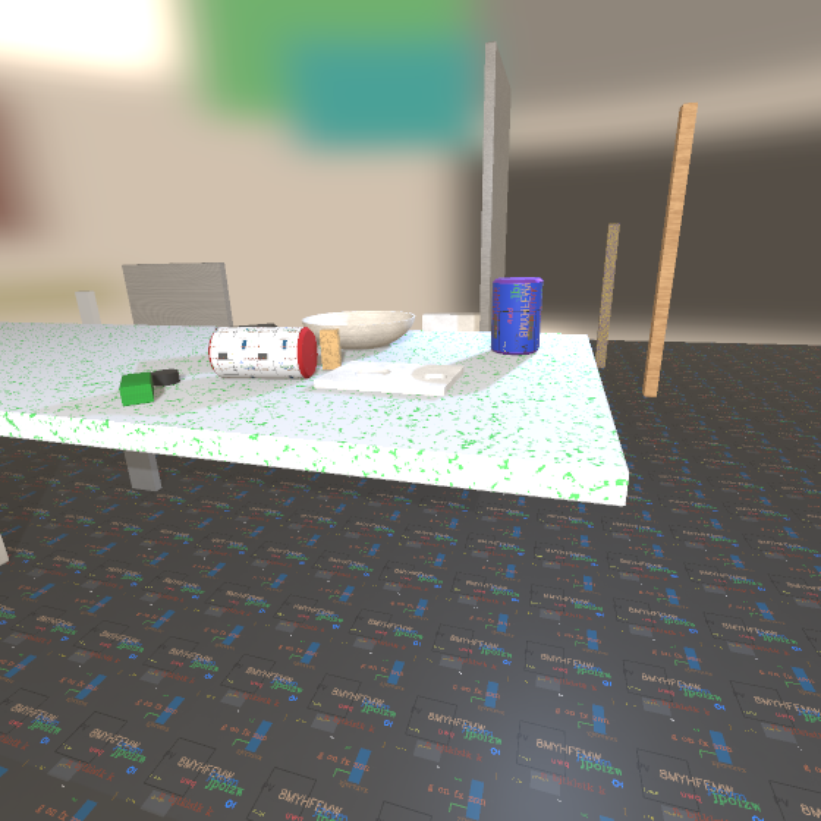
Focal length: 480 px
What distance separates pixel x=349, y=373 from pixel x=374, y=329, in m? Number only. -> 0.157
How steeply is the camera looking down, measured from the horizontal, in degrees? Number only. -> 18
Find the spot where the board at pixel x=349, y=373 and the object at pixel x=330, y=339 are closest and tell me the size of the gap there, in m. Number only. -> 0.009
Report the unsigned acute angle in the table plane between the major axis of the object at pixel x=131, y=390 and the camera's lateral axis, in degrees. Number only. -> 63
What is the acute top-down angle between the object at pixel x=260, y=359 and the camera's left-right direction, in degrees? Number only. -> 8
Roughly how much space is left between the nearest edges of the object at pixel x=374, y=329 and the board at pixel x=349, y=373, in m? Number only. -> 0.079
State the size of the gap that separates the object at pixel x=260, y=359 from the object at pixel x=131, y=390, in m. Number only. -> 0.068
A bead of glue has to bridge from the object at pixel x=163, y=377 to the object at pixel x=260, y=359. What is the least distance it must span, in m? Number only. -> 0.047
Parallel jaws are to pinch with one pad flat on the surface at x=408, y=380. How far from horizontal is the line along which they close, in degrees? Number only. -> 88
